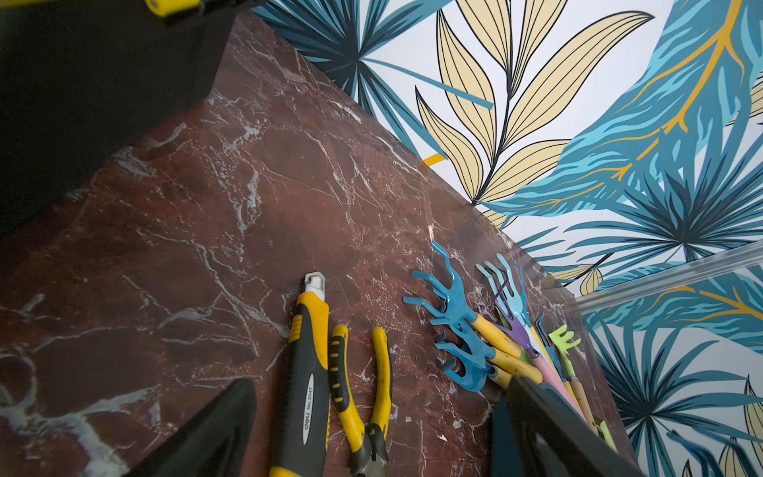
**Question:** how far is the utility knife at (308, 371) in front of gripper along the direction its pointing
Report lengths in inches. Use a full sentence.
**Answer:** The approach-axis offset between the TCP and the utility knife at (308, 371) is 2.6 in.

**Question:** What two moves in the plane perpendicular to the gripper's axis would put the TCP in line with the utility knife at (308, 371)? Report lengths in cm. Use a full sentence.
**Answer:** The alignment correction needed for the utility knife at (308, 371) in gripper coordinates is 5.1 cm to the left and 7.6 cm down.

